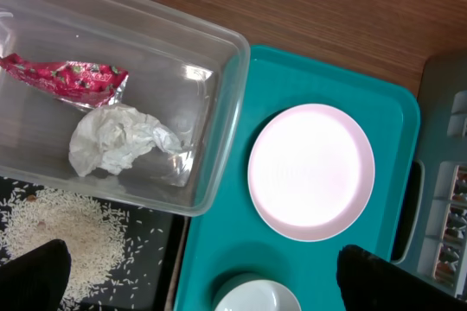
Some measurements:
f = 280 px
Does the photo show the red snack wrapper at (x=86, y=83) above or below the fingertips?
Above.
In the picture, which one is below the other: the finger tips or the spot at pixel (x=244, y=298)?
The spot at pixel (x=244, y=298).
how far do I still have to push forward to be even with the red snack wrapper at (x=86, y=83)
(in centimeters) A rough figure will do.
About 26 cm.
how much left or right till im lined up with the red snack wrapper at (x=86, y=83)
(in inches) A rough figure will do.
Left: 5 in.
